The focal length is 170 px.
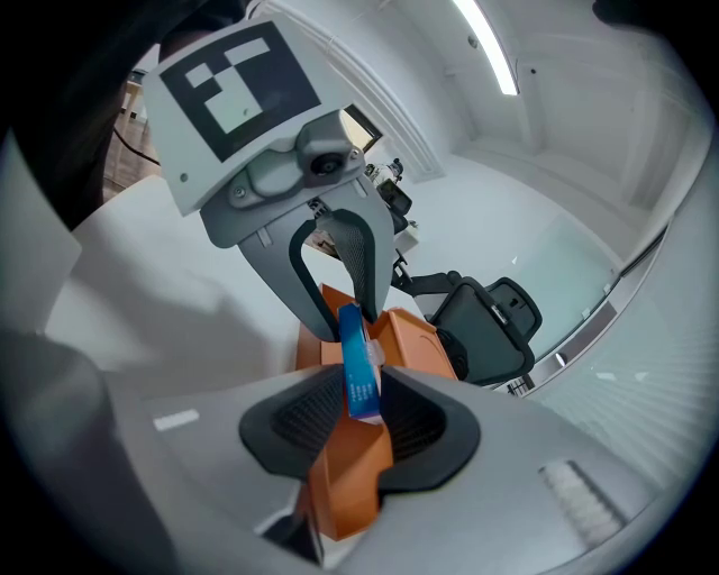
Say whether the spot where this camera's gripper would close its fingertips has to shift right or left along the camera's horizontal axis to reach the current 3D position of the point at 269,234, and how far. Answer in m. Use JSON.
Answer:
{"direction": "left", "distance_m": 0.052}

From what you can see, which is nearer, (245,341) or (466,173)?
(245,341)

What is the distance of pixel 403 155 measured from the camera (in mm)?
2613

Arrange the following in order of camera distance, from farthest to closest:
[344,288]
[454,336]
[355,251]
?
1. [454,336]
2. [344,288]
3. [355,251]

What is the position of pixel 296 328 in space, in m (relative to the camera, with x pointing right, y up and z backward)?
(-0.091, -0.065, -0.232)

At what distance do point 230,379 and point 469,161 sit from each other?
359.1 centimetres

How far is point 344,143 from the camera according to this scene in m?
0.08

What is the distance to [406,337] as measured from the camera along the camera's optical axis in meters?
0.27

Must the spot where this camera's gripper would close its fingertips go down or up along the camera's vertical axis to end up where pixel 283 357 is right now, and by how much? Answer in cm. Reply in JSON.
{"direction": "down", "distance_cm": 4.0}

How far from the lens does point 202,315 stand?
0.15 meters

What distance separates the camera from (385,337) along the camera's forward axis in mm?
270

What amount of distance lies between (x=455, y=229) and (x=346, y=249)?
97.75 inches

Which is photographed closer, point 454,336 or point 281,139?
point 281,139

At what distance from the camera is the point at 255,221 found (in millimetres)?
96

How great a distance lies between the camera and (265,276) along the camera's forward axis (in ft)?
0.35

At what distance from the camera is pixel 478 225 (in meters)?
1.88

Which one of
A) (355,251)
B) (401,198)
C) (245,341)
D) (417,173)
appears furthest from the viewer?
(417,173)

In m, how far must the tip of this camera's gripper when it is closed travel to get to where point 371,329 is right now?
0.18

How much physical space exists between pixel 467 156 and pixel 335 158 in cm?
356.1

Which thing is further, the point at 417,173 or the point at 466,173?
the point at 417,173

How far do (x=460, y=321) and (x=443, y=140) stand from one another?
326.7 cm

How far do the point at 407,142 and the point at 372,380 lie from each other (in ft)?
10.93

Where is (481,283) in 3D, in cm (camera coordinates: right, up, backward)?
(137.7, -0.4, -167.3)

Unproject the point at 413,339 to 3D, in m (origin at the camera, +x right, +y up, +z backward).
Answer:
(0.095, -0.098, -0.278)

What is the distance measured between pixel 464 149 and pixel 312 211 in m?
3.79

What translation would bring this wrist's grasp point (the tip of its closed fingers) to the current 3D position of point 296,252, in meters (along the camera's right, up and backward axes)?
(-0.037, 0.075, -0.007)

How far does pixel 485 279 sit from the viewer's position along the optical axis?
1648 mm
